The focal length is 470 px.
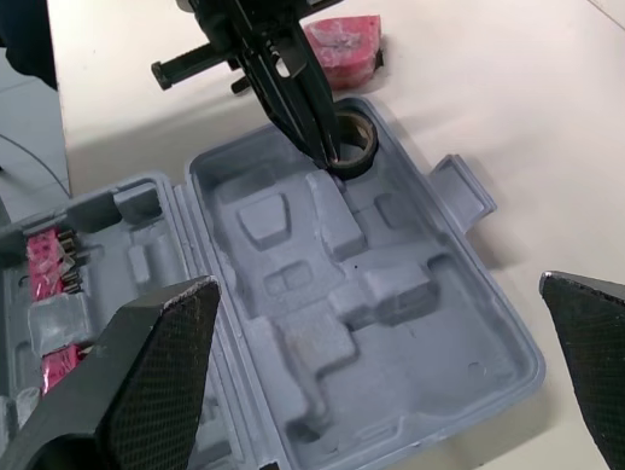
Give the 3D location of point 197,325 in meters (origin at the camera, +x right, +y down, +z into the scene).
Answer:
(-0.022, 0.017, 0.090)

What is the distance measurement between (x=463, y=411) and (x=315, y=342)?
0.252ft

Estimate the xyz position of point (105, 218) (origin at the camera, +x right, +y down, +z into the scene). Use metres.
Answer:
(-0.121, -0.010, 0.283)

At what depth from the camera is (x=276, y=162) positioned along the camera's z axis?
0.973ft

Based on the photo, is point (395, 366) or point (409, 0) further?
point (409, 0)

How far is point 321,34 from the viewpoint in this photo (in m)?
0.34

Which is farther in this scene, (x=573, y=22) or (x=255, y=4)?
(x=573, y=22)

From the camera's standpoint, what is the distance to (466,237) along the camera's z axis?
0.26m

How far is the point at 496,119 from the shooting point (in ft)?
1.01

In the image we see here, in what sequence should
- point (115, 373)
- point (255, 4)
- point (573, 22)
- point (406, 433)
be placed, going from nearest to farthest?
point (115, 373) < point (406, 433) < point (255, 4) < point (573, 22)

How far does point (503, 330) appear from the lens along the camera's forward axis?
0.21 metres

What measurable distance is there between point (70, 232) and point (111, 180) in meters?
0.06

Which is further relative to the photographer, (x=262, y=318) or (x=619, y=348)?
(x=262, y=318)

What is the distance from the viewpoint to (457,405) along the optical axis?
205mm

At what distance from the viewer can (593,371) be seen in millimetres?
79

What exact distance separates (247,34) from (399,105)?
12.5cm

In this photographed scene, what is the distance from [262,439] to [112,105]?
0.923 ft

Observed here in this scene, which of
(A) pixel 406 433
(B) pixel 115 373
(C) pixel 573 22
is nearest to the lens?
(B) pixel 115 373

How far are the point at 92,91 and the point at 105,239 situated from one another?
0.16 meters

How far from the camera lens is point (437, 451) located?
0.20 meters

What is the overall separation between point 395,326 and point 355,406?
0.04 meters

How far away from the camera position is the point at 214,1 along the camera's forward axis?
23.6 centimetres

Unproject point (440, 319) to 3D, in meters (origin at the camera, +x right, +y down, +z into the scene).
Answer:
(0.063, 0.041, 0.227)
